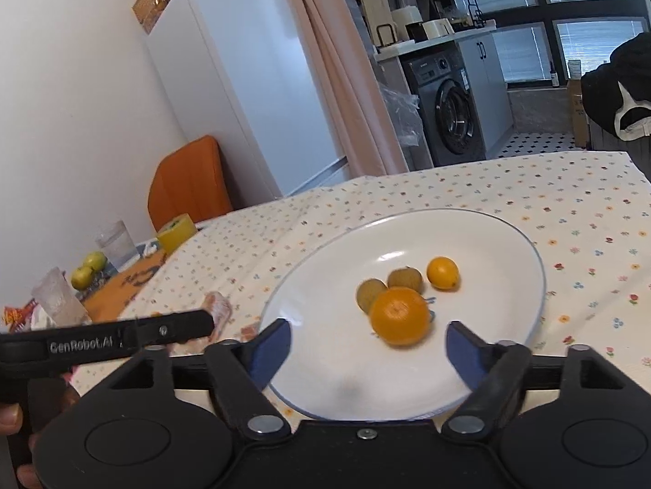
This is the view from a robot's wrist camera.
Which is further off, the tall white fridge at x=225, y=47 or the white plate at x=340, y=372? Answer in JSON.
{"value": "tall white fridge"}

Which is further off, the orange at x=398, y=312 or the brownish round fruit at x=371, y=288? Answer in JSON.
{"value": "brownish round fruit"}

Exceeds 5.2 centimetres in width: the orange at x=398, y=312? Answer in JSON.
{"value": false}

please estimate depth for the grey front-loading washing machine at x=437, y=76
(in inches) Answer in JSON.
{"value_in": 63.3}

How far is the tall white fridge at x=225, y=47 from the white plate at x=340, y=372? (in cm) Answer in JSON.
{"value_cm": 102.1}

